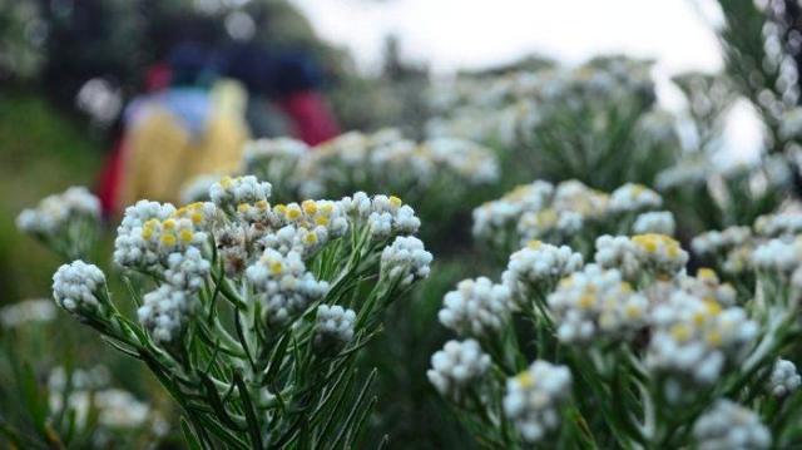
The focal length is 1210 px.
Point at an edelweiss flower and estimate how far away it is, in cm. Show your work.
Pixel: (597, 306)
Edge pixels: (549, 305), (648, 307)
Span in pixels = sqrt((648 - 549)^2 + (307 - 305)^2) = 99 px
Physical span: about 4.2 cm
Depth = focal length * physical span / span in pixels = 1210 * 4.2 / 99 = 51.3 cm
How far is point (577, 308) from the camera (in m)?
0.513
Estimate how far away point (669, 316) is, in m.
0.503
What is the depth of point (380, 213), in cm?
57.4
